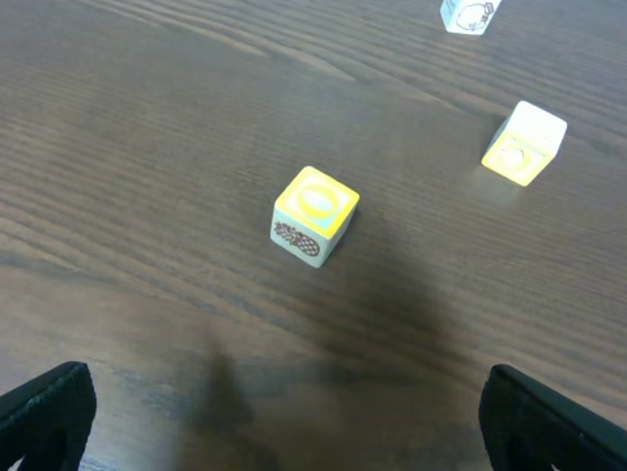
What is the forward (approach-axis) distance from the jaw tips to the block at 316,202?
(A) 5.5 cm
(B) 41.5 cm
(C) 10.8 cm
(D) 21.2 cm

C

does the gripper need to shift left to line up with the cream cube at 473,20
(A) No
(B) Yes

A

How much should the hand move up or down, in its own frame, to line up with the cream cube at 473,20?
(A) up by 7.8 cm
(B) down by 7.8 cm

A

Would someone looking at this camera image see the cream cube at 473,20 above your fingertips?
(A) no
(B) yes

B

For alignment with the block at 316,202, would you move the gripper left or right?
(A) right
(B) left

A

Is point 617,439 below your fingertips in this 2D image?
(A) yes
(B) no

A

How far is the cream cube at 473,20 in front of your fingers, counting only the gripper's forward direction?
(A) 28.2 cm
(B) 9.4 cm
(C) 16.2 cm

A

